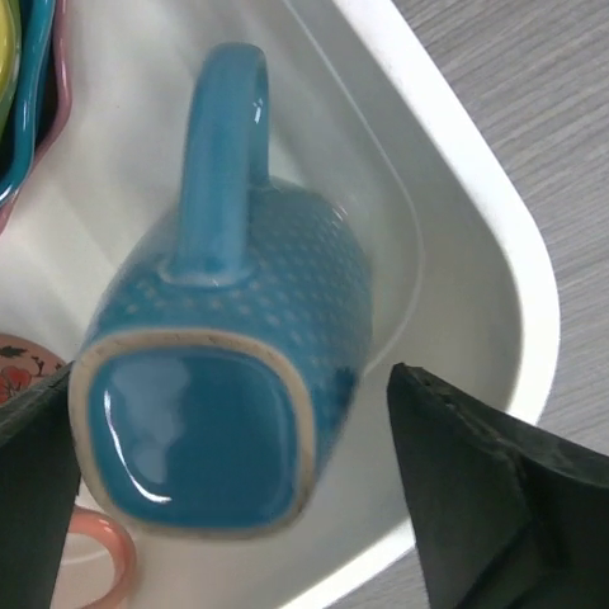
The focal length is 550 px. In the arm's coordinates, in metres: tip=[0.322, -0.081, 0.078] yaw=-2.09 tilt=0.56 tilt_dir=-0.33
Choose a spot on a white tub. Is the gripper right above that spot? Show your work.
White tub: pixel (378, 142)
Going straight down, the gripper lands at: (249, 373)
Error right in the picture ~ 0.036 m
Error up in the picture ~ 0.058 m
Picture right, in the arm's axes = (cos(yaw), sin(yaw)) = (cos(-2.09), sin(-2.09)) = (-0.496, -0.868)
Picture up, in the arm's axes = (-sin(yaw), cos(yaw)) = (0.868, -0.496)
Move = error right * picture right + error up * picture up = 0.036 * (-0.496, -0.868) + 0.058 * (0.868, -0.496) = (0.032, -0.060) m
Goal = tip + move = (0.322, -0.081) + (0.032, -0.060) = (0.354, -0.141) m
Distance to move = sqrt(0.032**2 + (-0.060)**2) = 0.068 m
Lined up (within 0.02 m)? 0.068 >= 0.02, so no
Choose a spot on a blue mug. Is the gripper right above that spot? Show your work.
Blue mug: pixel (222, 360)
Going straight down, the gripper lands at: (249, 373)
Error right in the picture ~ 0.000 m
Error up in the picture ~ 0.022 m
Picture right, in the arm's axes = (cos(yaw), sin(yaw)) = (cos(-2.09), sin(-2.09)) = (-0.496, -0.868)
Picture up, in the arm's axes = (-sin(yaw), cos(yaw)) = (0.868, -0.496)
Move = error right * picture right + error up * picture up = 0.000 * (-0.496, -0.868) + 0.022 * (0.868, -0.496) = (0.019, -0.011) m
Goal = tip + move = (0.322, -0.081) + (0.019, -0.011) = (0.341, -0.092) m
Distance to move = sqrt(0.019**2 + (-0.011)**2) = 0.022 m
Lined up (within 0.02 m)? 0.022 >= 0.02, so no
